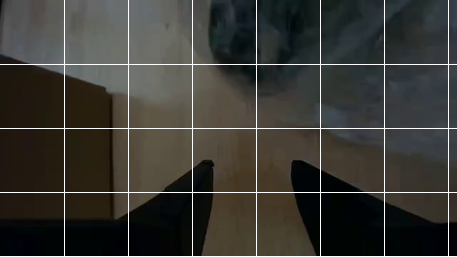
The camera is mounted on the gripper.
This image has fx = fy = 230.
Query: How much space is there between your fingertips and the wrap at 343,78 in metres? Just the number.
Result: 0.076
